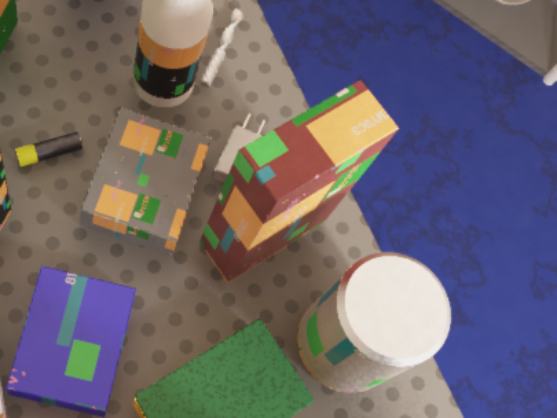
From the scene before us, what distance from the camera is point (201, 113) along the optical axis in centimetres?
69.8

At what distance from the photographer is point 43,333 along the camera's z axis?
581 millimetres

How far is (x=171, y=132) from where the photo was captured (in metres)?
0.648

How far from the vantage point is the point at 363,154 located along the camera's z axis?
1.765 feet

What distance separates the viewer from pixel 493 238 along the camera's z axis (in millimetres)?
1590

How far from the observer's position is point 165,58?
2.044 ft

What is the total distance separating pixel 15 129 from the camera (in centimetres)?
65.7
